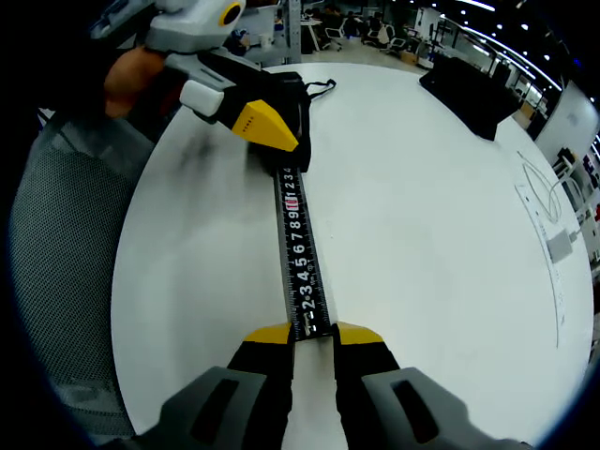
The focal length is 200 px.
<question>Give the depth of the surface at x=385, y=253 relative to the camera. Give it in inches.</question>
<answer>The depth is 5.8 in.</answer>
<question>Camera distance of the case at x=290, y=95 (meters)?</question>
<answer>The case at x=290, y=95 sits about 0.127 m away.</answer>
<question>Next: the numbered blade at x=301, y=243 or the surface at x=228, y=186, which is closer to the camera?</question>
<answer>The numbered blade at x=301, y=243 is the nearer one.</answer>
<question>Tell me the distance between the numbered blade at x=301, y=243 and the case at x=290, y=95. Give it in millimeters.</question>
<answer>Just about 114 mm.</answer>
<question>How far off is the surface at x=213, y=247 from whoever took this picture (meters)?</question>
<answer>0.152 m, roughly.</answer>
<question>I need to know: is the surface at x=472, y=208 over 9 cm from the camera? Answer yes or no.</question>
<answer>Yes.</answer>
